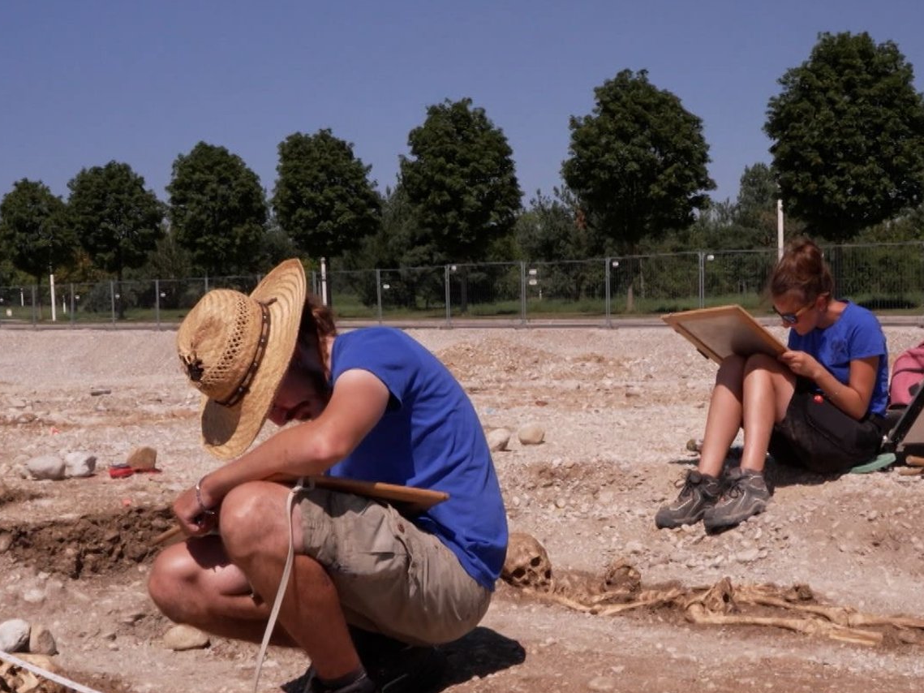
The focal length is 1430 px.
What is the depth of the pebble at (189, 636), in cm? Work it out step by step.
Endpoints: (162, 639), (210, 639)
Physical size ≈ 19.3 cm
Size in the image = 210 − 162 = 48 px
Distance = focal length × physical size ÷ size in the image = 1430 × 19.3 ÷ 48 = 575.0 cm
